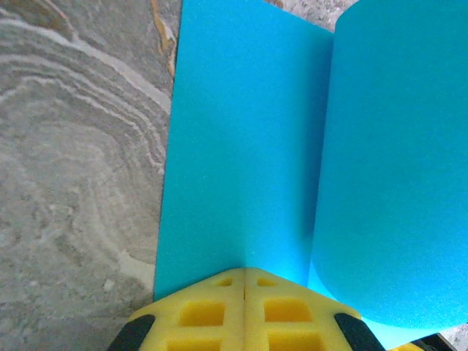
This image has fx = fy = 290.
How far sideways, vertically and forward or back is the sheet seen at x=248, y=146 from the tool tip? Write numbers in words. Right zero centimetres, up five centimetres and forward zero centimetres.
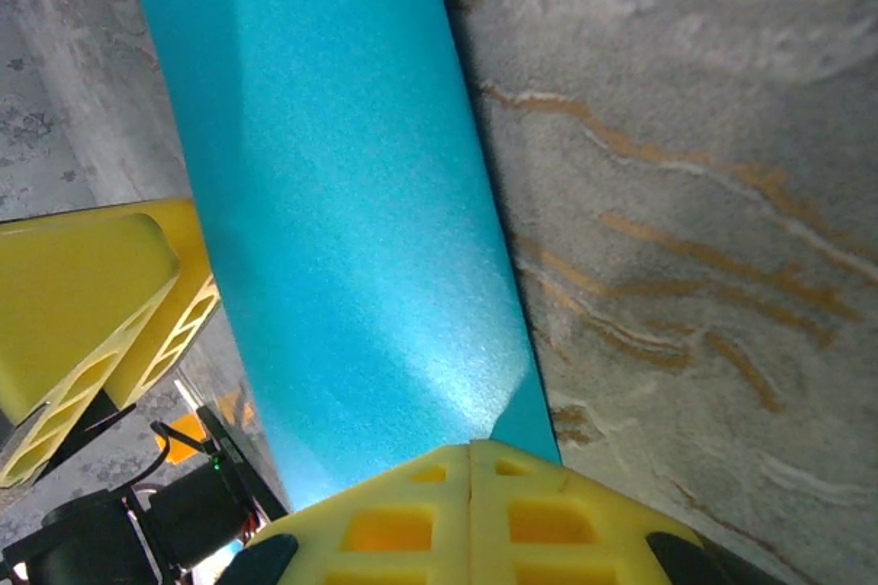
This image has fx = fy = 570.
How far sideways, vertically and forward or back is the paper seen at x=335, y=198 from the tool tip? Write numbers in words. Left two centimetres, up four centimetres and forward two centimetres.
